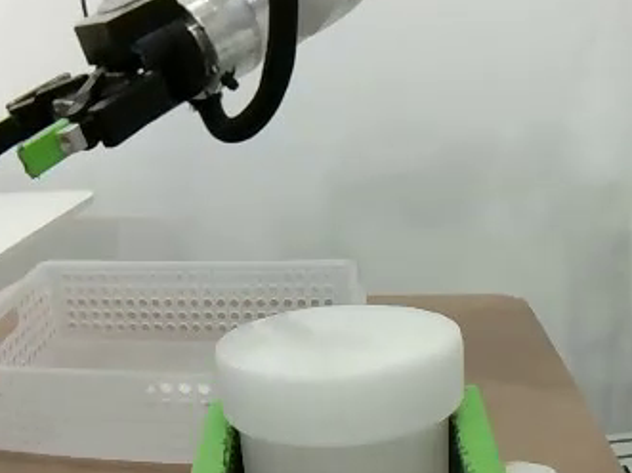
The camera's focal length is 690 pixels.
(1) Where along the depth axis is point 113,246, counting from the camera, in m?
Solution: 1.455 m
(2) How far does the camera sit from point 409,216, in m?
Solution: 1.385 m
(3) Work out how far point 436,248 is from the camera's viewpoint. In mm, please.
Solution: 1394 mm
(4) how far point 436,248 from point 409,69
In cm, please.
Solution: 36.5 cm
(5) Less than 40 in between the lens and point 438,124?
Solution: no
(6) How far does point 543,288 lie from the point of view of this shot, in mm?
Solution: 1388 mm
